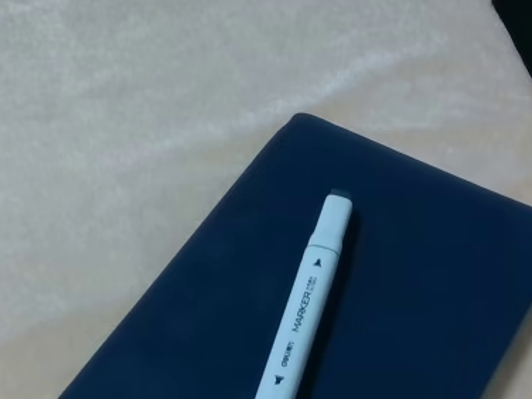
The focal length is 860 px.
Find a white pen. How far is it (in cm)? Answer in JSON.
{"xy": [289, 354], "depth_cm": 35.6}
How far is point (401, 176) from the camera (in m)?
0.422
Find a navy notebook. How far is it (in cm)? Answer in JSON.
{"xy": [446, 261], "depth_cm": 39.6}
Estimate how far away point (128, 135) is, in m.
0.451
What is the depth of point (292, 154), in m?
0.430
